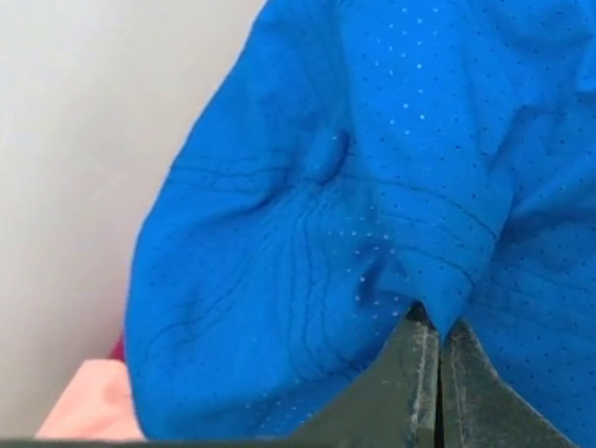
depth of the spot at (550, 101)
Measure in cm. 13.8 cm.
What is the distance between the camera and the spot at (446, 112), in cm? 13.3 cm.
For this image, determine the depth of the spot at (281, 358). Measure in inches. 5.8 in.
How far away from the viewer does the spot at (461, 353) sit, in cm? 10.9 cm.
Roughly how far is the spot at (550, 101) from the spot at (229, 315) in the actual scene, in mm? 82 mm.
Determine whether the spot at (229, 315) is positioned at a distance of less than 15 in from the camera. Yes.
